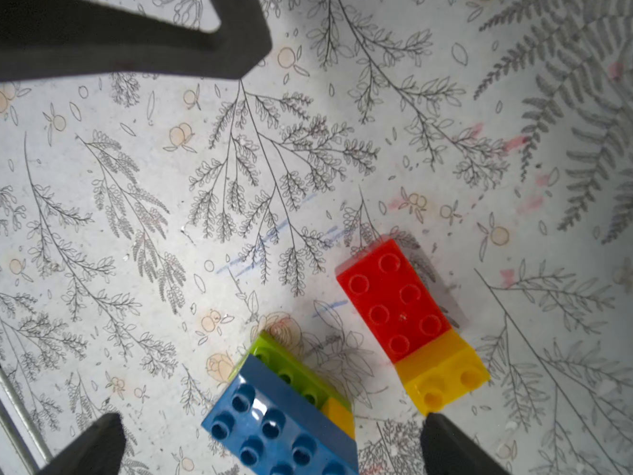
[request] what is distance between the point at (412, 453) and the point at (294, 145)
Measure in inches. Number only.
[reply] 6.7
[request] Distance of the point at (412, 453) from the lens? Measure in inches. Number only.
[reply] 7.2
[request] Camera-to-point at (294, 145) range? Measure in inches. Number only.
[reply] 6.7
[request] Tell me the distance between the camera and the point at (296, 371). Measure in inches. Number only.
[reply] 6.7
[request] From the viewpoint of this shot, is the point at (233, 131) under 3.2 inches away? Return a boolean.
[reply] False
[request] what depth is the point at (479, 33) at
Measure in inches. Number only.
[reply] 6.4
[request] How far into the scene is the point at (561, 318), counting from the camera? Measure in inches. Number only.
[reply] 6.9
[request] Estimate the true distance between the point at (233, 131) and the point at (296, 371). Measure in inches. Number only.
[reply] 4.9
